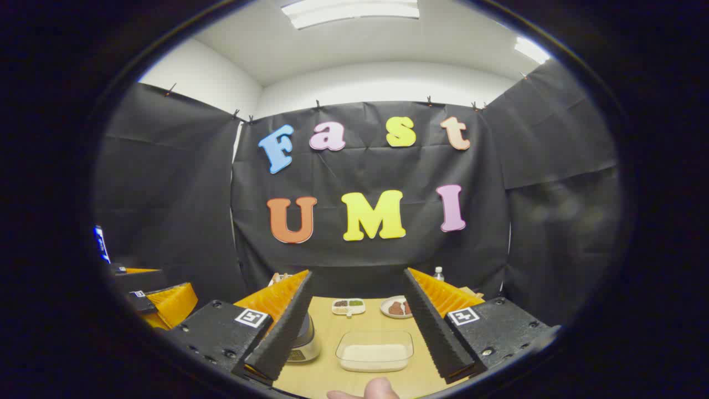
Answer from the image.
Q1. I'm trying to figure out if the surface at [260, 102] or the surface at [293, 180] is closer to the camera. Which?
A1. the surface at [293, 180]

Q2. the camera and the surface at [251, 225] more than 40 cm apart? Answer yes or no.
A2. yes

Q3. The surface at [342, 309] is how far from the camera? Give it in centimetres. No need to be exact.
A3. about 69 cm

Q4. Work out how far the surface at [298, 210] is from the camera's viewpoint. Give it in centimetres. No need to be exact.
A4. about 102 cm

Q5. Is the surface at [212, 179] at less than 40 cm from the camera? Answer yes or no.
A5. no

